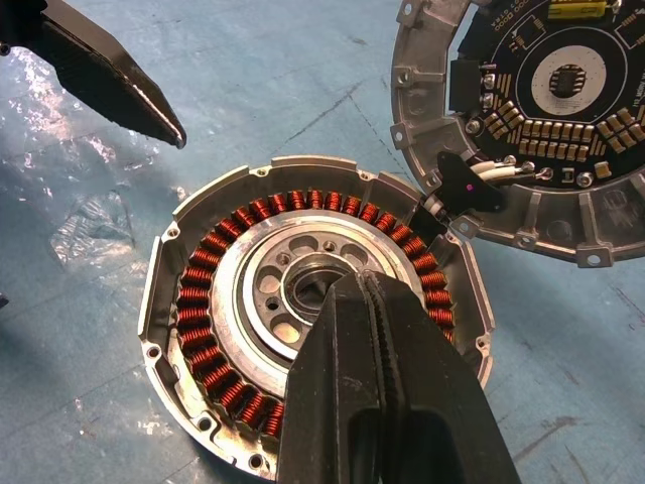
Question: I need to know if the spot at x=253, y=437 is closer than 4 centimeters to the camera. (Y/N)
Answer: N

Question: quick q: the spot at x=43, y=301 under 9 centimeters from the cam? (Y/N)
Answer: N

Question: Give me the depth of the spot at x=148, y=419. Roughly is fine. Answer in a sentence.
Answer: Along the camera's viewing axis, the spot at x=148, y=419 is 12 centimeters out.

Question: i need the depth for the spot at x=612, y=186
Roughly is fine. Answer in a sentence.
Answer: From the viewpoint of this photo, the spot at x=612, y=186 is 9 centimeters away.

Question: Please estimate how far the spot at x=566, y=49 lies from the spot at x=148, y=419. Roughly is fine. Answer in a sentence.
Answer: The spot at x=566, y=49 and the spot at x=148, y=419 sit about 16 centimeters from each other.

